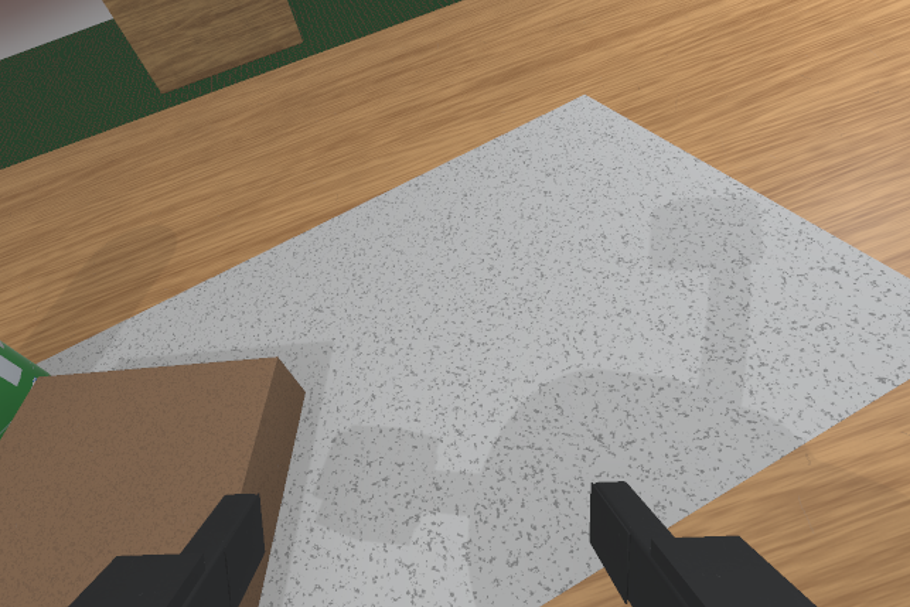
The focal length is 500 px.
In the wrist camera view, aligning the jaws with the surface at (58, 518) takes a move of 13.8 cm left and 1.4 cm down.
In the wrist camera view, aligning the jaws with the surface at (464, 303) takes a move of 2.1 cm right and 5.8 cm up.
The estimated depth of the box seen at (98, 503) from the camera is 18.9 cm.
With respect to the fingers, the box seen at (98, 503) is located on the left.
To point right at the surface at (423, 44), the image-frame shift for the gripper is up.
Counting only the direction the gripper points, the surface at (464, 303) is ahead of the jaw tips by 9.9 cm.
